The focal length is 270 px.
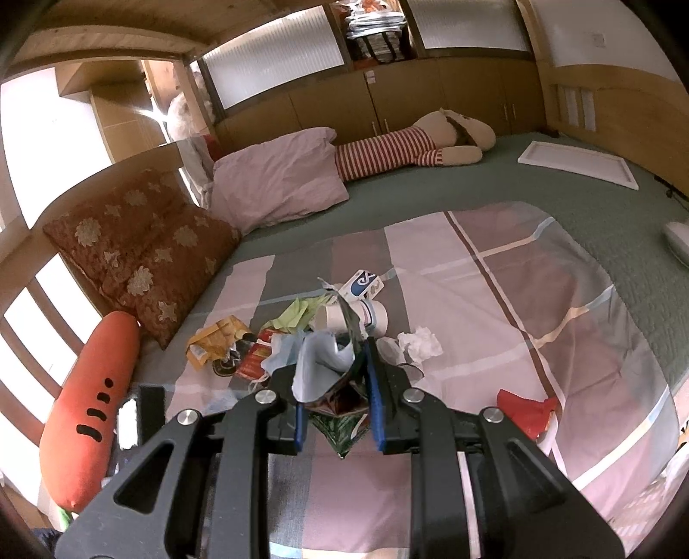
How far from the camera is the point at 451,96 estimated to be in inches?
40.65

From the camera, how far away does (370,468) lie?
22.0 cm

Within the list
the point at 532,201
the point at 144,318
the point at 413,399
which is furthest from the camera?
the point at 532,201

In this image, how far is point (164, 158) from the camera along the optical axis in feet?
2.583

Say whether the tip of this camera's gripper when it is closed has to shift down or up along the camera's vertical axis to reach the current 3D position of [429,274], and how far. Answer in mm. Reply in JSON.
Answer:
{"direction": "up", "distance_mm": 46}

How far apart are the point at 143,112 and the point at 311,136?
179.7 centimetres

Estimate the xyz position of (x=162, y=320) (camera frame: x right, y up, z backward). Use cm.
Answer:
(-39.6, -9.1, -48.8)

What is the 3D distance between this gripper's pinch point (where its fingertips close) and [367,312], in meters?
0.202

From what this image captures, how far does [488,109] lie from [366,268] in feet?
4.205

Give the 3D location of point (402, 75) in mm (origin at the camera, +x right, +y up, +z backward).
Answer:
(301, 1008, -998)

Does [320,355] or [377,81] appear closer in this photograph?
[320,355]

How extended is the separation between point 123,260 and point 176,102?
1122 millimetres

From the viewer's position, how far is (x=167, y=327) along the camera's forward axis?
0.492 m

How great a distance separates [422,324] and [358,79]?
1.239m

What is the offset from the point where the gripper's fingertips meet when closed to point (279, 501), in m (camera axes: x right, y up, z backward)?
(-0.068, -0.203, -0.077)

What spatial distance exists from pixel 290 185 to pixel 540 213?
2.383 feet

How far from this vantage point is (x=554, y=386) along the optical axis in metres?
0.205

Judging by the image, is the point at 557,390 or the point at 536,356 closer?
the point at 557,390

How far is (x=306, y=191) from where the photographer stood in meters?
0.816

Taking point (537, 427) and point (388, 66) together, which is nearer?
point (537, 427)

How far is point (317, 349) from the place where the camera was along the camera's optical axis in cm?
10.1

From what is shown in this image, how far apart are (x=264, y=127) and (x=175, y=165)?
52.8cm

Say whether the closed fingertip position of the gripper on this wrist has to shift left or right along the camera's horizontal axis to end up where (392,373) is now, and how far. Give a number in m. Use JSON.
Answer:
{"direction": "right", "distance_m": 0.019}

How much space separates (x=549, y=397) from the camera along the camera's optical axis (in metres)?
0.199

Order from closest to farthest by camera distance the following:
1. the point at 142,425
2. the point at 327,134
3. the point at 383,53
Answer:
the point at 142,425
the point at 327,134
the point at 383,53

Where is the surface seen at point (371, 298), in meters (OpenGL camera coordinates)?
(0.048, -0.031, -0.426)

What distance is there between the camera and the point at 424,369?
299mm
